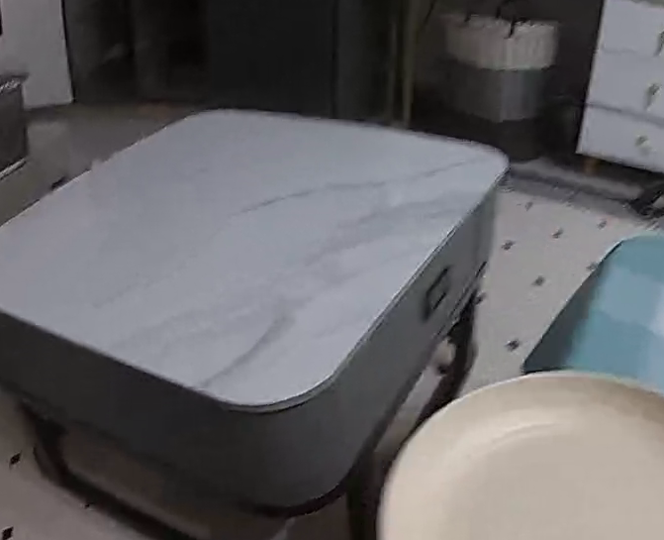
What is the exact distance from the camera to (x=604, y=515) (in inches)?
9.51

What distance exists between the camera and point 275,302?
0.56 meters

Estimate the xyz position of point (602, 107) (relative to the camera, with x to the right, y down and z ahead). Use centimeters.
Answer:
(70.6, -47.4, 151.7)

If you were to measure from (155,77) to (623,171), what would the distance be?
1695mm

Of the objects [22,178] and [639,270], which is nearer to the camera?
[639,270]

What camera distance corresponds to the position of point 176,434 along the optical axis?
1.731 ft

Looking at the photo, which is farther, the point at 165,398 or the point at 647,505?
the point at 165,398

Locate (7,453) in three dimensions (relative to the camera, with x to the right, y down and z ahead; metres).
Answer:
(-0.555, 0.262, 0.878)

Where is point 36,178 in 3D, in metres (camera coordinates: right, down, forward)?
(-0.709, -0.243, 1.322)

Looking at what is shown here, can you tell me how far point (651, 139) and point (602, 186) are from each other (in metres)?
0.21

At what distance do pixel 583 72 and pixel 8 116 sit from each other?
1500 millimetres

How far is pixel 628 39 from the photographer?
1.39 metres

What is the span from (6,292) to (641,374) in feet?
2.09

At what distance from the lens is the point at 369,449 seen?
1.943ft

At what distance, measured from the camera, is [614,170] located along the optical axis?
1638mm

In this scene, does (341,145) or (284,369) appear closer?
(284,369)

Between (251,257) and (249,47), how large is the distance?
4.770 feet

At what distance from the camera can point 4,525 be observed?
2.489 feet

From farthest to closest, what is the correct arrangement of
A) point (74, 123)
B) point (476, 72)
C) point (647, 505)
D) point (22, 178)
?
1. point (74, 123)
2. point (476, 72)
3. point (22, 178)
4. point (647, 505)

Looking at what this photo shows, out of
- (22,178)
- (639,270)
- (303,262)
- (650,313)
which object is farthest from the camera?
(22,178)

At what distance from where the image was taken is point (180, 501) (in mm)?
784

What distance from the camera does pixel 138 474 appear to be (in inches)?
32.65

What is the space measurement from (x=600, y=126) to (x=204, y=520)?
140.9cm
